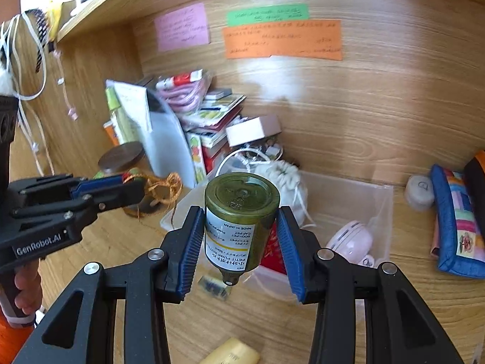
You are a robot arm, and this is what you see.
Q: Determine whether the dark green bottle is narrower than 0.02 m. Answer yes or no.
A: no
